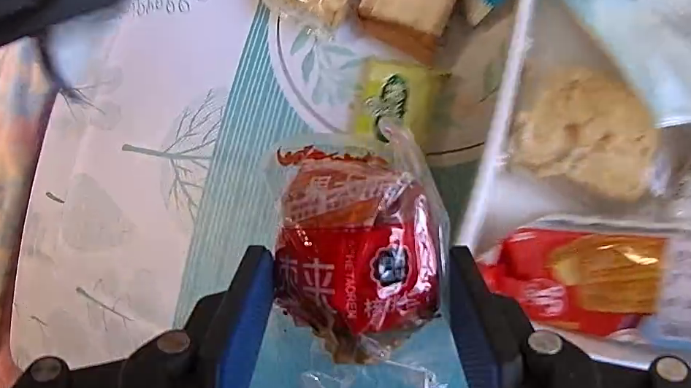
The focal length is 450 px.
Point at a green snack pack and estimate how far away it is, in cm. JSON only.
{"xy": [402, 90], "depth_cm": 24.0}
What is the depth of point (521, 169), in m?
0.209
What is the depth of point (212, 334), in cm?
8.1
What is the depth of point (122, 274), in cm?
28.0
